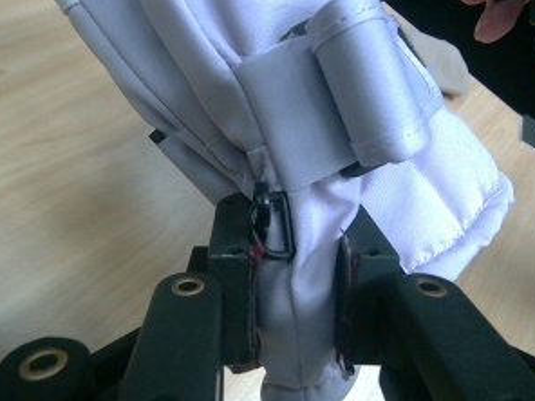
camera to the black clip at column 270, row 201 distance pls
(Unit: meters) About 0.084 m.
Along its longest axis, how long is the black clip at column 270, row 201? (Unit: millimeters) Roughly 16 mm at its longest.
